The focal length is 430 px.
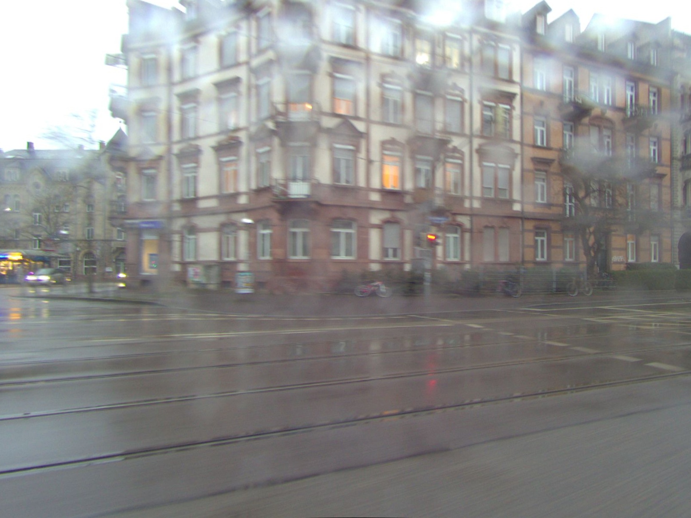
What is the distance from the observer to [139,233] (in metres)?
28.2

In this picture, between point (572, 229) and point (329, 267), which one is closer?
point (329, 267)

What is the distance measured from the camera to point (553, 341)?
856 centimetres

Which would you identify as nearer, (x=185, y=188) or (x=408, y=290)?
(x=408, y=290)

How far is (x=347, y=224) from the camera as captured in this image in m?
22.9

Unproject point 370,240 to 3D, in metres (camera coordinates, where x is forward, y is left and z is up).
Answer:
(23.10, -1.36, 0.99)

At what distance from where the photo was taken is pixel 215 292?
23097mm

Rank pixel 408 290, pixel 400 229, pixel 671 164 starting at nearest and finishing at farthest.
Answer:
1. pixel 408 290
2. pixel 400 229
3. pixel 671 164

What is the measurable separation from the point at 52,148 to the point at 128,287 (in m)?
8.83

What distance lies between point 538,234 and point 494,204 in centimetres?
426

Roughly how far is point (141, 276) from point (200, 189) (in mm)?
6888

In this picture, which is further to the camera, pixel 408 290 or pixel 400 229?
pixel 400 229

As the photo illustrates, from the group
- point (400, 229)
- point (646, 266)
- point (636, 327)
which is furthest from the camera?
point (646, 266)

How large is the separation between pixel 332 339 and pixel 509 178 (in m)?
21.2

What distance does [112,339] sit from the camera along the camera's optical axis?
8.96m

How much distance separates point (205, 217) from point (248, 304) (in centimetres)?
1062

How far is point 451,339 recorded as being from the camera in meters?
25.1

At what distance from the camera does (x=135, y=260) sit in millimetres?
28047

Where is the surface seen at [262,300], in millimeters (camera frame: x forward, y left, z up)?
(19063, 3672, -1758)

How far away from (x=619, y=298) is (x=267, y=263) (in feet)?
57.1

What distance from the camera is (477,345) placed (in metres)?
8.15

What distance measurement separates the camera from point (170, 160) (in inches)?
1084

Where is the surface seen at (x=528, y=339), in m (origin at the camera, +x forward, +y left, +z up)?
(8.77, -3.84, -1.62)
